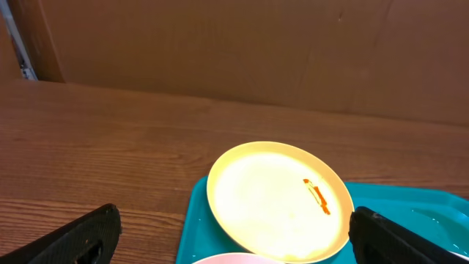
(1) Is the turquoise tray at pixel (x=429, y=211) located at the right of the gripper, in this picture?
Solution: Yes
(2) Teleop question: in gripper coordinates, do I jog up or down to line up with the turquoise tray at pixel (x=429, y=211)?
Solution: down
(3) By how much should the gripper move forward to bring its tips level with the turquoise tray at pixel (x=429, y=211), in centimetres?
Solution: 18.5
